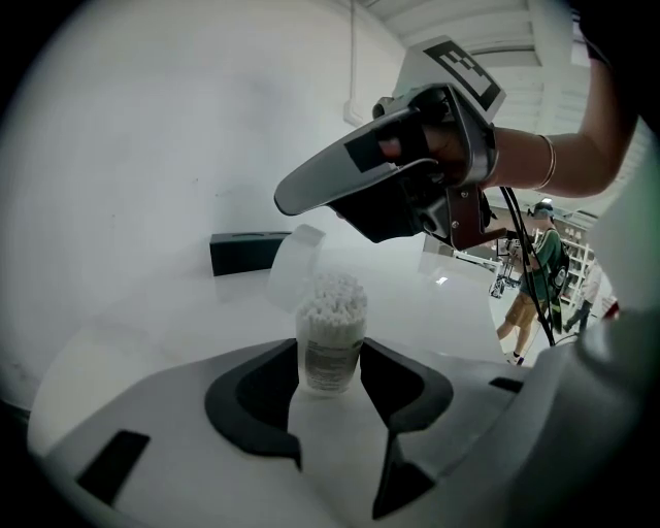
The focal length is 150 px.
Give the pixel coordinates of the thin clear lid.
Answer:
[291, 262]

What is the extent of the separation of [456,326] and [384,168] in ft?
0.77

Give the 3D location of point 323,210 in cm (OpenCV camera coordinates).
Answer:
(-2.3, -19.7, 55.5)

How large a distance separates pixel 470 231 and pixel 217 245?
1.170ft

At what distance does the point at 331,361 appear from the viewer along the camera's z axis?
7.9cm

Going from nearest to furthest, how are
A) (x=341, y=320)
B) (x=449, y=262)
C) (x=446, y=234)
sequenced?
(x=341, y=320) → (x=446, y=234) → (x=449, y=262)

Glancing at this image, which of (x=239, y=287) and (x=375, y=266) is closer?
(x=239, y=287)

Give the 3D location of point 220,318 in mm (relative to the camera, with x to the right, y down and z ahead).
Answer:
(-135, 66, 164)

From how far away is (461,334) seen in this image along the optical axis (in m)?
0.16

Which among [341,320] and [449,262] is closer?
[341,320]

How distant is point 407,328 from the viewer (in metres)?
0.18

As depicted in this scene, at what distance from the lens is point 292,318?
0.19 meters

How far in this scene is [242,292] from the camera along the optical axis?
23.0 centimetres

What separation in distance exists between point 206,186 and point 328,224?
1.364ft

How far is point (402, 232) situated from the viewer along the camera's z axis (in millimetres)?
137

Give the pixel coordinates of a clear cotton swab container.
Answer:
(331, 335)

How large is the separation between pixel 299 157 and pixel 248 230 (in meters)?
0.28

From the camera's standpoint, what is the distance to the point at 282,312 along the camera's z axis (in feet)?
0.64

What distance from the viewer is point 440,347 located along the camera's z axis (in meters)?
0.15
